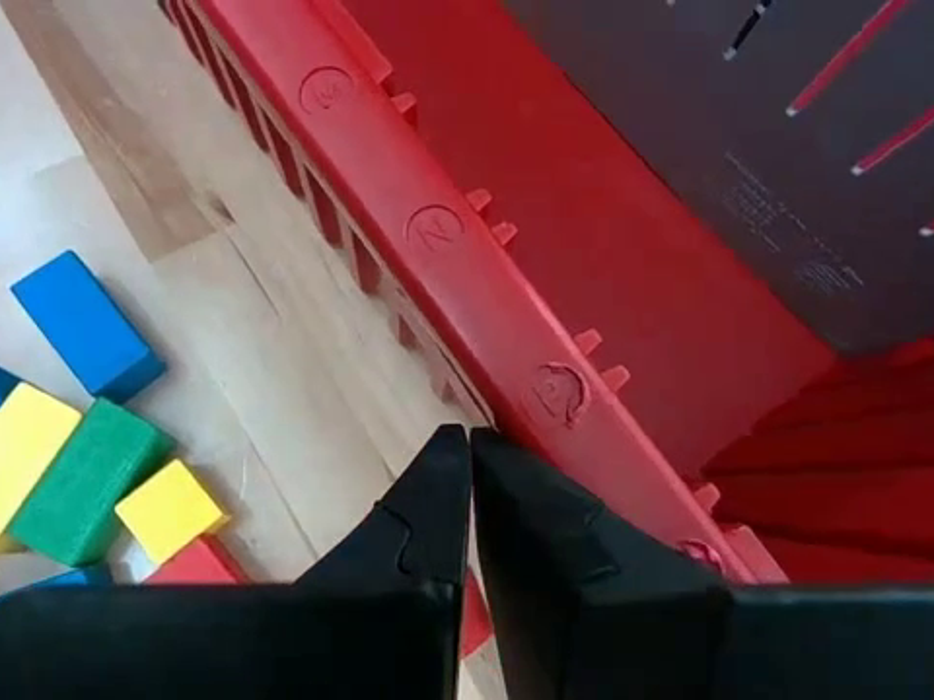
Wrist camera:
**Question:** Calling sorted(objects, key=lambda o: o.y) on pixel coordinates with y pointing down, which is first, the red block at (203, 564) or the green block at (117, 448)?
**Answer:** the green block

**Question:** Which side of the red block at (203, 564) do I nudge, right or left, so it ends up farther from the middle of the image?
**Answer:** right

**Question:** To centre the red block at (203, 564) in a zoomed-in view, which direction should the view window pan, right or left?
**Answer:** left

